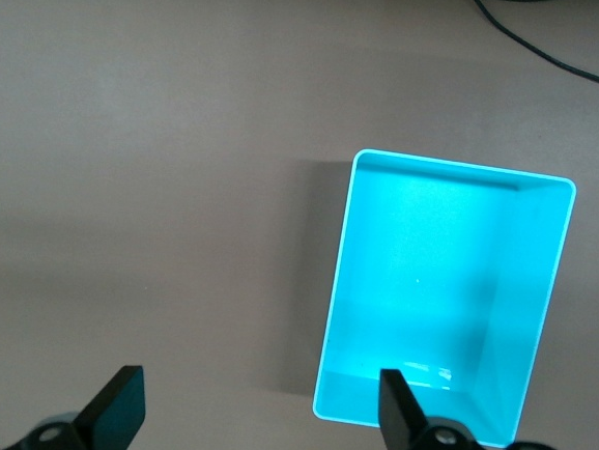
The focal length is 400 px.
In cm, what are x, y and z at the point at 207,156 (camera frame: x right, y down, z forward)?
(-12.1, -9.1, 52.7)

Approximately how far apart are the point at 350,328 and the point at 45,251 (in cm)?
43.9

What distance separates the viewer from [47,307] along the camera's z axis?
0.560m

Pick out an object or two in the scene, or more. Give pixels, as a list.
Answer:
- cable [525,44]

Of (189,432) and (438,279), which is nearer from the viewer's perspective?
(438,279)

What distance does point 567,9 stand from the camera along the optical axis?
491 mm

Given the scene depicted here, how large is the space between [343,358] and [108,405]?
1.543ft

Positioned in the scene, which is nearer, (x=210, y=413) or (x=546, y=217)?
(x=546, y=217)

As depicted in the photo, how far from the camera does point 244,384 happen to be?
56.5cm

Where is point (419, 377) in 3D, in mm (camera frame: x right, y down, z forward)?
(166, 213, 556)

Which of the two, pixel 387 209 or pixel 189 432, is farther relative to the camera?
pixel 189 432

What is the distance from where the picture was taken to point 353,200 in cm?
52.6

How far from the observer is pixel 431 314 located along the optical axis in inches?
21.36

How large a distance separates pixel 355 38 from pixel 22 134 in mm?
459

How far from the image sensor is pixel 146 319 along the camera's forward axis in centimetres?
55.8

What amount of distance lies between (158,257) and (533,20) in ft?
1.856

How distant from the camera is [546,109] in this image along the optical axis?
19.95 inches

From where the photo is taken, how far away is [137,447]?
582 mm
